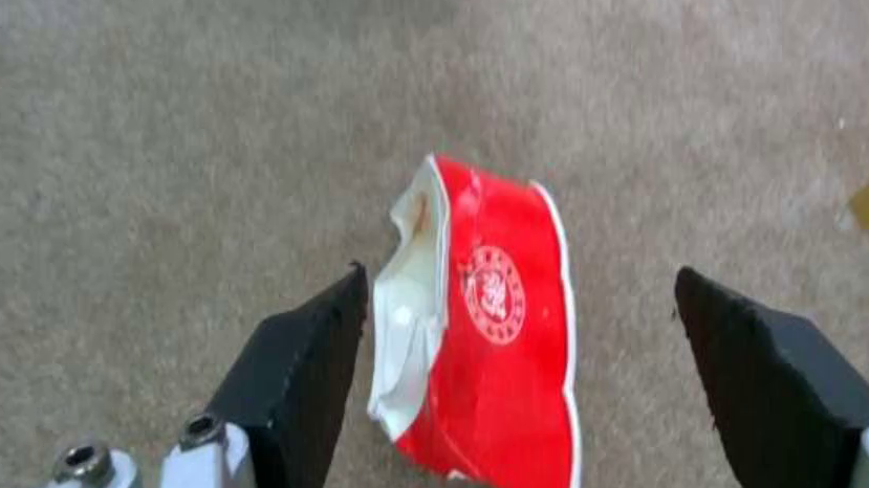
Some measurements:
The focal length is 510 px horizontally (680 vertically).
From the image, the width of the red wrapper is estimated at 0.101 metres.
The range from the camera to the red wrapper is 0.241 metres.
